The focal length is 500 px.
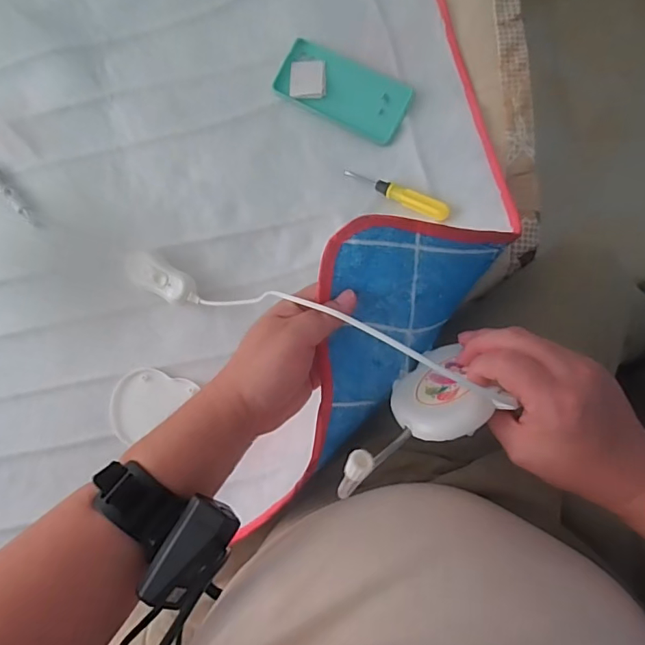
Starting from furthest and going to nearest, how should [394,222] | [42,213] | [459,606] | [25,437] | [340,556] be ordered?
[42,213] → [25,437] → [394,222] → [340,556] → [459,606]

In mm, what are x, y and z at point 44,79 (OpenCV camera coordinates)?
(-357, -312, 635)

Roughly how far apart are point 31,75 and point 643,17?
1169 millimetres

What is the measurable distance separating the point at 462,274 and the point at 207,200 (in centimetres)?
33.0

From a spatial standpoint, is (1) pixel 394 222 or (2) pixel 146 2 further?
(2) pixel 146 2

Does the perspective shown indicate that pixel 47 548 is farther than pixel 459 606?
Yes

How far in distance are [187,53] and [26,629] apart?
61.8 centimetres

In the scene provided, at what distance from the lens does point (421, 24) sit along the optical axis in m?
0.591

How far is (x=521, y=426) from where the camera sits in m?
0.332

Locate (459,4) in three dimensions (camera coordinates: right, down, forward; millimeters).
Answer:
(162, -377, 588)

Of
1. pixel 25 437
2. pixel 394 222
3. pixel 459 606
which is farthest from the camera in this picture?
pixel 25 437

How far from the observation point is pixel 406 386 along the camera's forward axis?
0.391m

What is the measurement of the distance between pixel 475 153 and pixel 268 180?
0.242m

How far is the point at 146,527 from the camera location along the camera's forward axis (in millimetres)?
323

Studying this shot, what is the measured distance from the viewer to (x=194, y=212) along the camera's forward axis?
59.6 cm

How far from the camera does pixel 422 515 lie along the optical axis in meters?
0.313

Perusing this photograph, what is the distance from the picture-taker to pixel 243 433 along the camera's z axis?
1.200ft

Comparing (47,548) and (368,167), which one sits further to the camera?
(368,167)

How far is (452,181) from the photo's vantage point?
55.7 centimetres

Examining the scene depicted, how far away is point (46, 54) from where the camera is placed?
2.089ft

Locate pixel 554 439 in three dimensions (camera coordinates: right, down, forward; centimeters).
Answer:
(14.5, 7.3, 31.0)

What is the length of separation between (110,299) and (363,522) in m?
0.406

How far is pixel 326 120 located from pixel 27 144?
381mm
